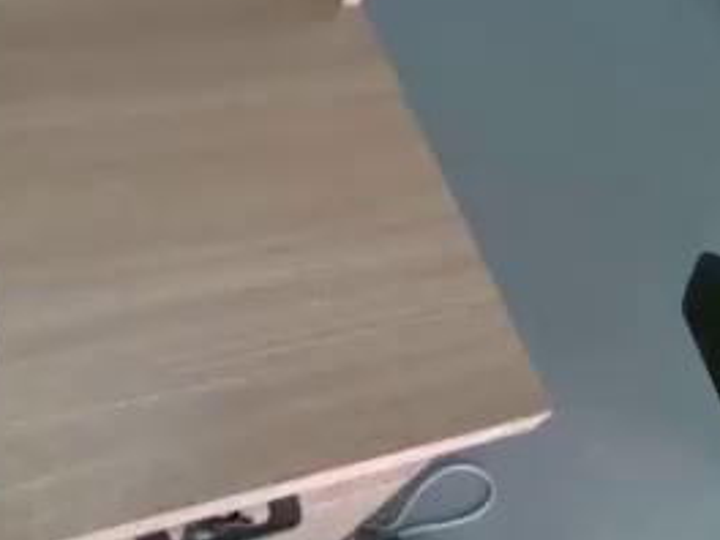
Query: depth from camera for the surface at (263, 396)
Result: Roughly 50.6 cm.
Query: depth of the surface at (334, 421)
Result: Roughly 51.7 cm.
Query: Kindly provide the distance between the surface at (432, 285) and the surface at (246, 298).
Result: Roughly 12.7 cm.
